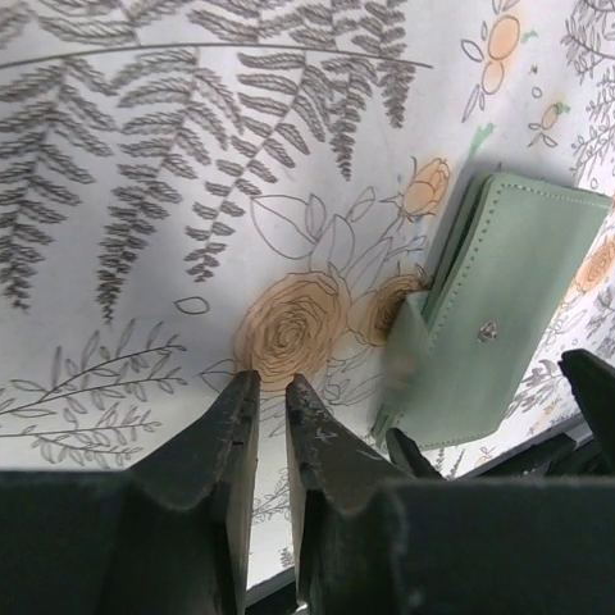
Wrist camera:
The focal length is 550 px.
the wallet forward distance from tips along the approach axis: 32 millimeters.
sideways alignment to the wallet: 66 millimeters right.
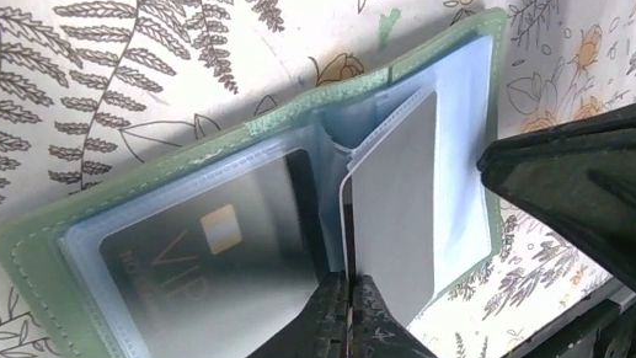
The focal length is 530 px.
sideways alignment to the sage-green cover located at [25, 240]: 64 millimeters left.
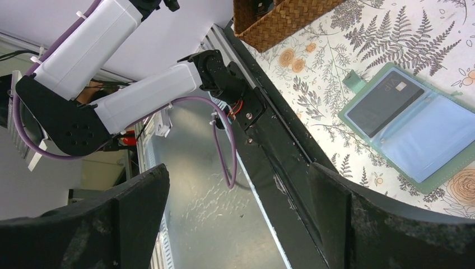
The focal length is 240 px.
sideways alignment to the dark grey credit card: 210 millimeters right.
